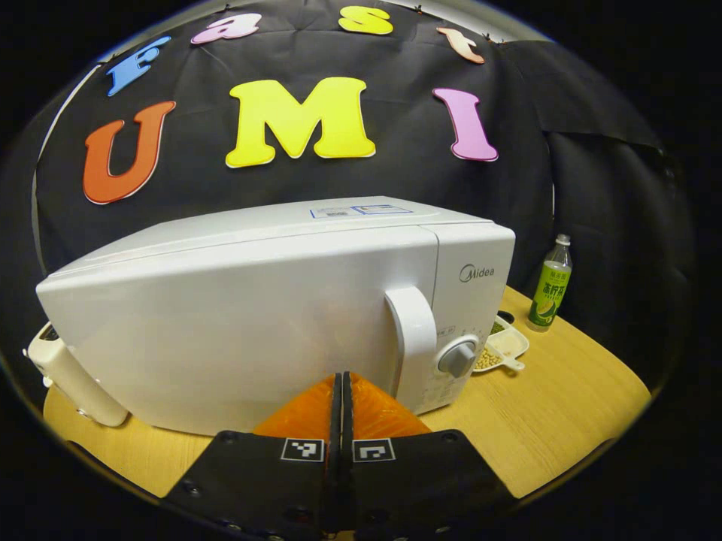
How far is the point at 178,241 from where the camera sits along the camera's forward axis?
118mm

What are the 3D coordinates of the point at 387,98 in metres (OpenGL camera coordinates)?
(0.073, 0.477, -0.443)

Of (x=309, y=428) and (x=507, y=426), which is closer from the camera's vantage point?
(x=309, y=428)

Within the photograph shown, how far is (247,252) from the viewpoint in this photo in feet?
0.333

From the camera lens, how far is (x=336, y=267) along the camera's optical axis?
114 mm

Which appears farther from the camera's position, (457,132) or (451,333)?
(457,132)

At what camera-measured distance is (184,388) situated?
0.376 feet

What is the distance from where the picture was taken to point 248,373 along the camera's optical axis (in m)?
0.123

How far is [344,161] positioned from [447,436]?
1.727ft

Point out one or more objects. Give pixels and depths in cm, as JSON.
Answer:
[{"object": "white microwave oven", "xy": [259, 315], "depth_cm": 11.1}]

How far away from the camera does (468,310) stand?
0.502 ft

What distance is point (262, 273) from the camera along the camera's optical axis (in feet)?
0.341

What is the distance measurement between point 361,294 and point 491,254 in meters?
0.091

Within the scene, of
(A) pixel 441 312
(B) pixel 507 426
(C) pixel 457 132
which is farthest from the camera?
(C) pixel 457 132

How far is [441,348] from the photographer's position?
16.2cm

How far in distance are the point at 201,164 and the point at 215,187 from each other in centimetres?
7.3

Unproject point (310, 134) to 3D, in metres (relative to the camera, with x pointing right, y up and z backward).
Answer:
(-0.104, 0.330, -0.429)

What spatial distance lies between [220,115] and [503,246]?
57.7 cm
